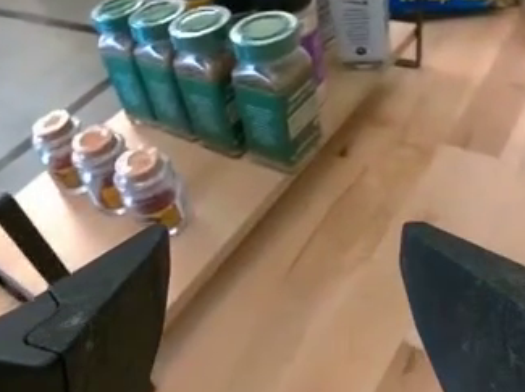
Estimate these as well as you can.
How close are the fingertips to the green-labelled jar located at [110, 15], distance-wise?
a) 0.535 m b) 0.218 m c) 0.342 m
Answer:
c
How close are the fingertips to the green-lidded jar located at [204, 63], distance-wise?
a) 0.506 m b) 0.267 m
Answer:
b
